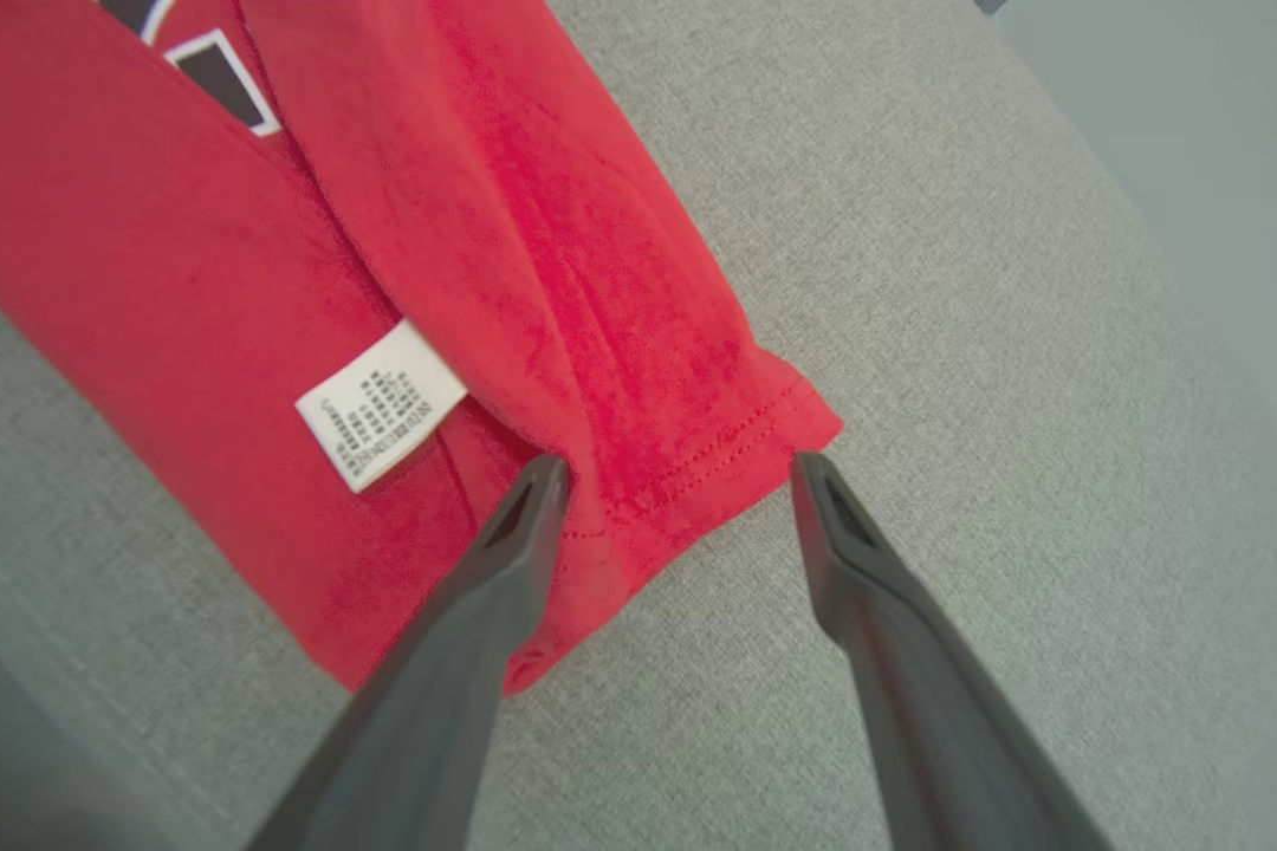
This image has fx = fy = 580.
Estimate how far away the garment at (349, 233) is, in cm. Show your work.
True size ≈ 14.3 cm
Edge pixels: (120, 433), (571, 41)
Size in the image = √((571 - 120)² + (433 - 41)²) = 598 px
Distance from the camera = focal length × true size / size in the image = 580 × 14.3 / 598 = 13.9 cm
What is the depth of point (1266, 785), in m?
0.233
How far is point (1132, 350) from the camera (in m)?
0.261
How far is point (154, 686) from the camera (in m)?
0.125
